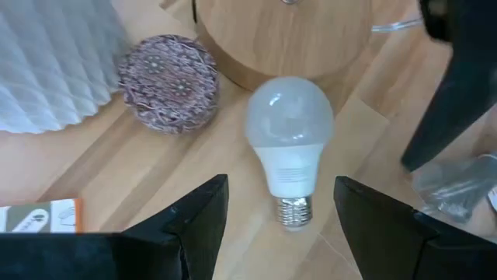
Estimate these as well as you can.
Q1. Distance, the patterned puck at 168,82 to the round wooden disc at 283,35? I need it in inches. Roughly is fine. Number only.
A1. 4

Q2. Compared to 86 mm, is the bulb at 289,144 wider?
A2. No

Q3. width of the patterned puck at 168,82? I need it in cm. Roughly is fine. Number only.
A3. 6

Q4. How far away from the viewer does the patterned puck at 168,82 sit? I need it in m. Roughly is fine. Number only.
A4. 0.15

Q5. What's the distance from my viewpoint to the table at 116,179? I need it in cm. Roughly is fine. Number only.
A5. 17

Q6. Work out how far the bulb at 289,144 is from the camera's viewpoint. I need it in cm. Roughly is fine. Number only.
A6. 16

